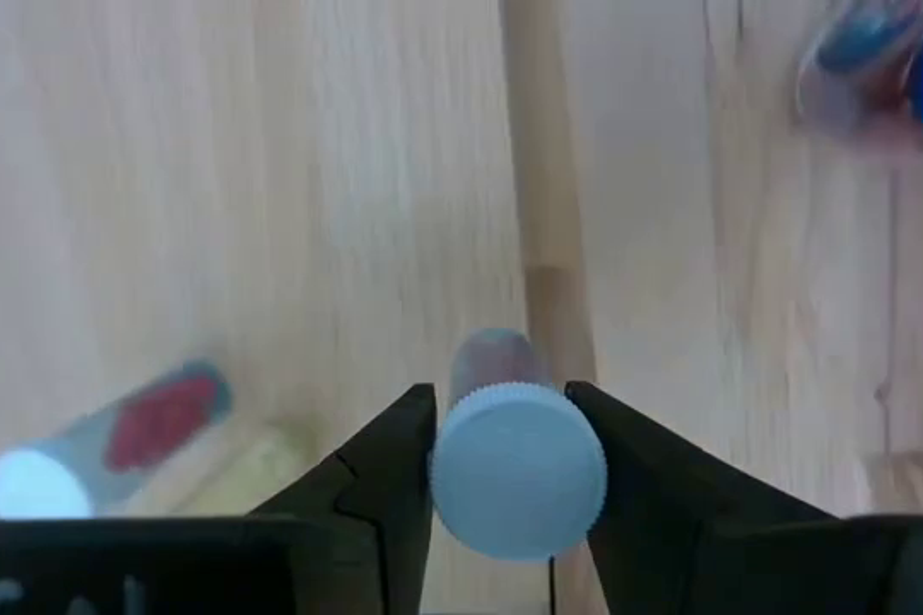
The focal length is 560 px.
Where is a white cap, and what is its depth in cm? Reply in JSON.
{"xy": [517, 458], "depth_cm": 7.7}
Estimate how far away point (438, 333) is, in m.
0.165
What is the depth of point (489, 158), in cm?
15.0
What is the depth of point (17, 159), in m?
0.172
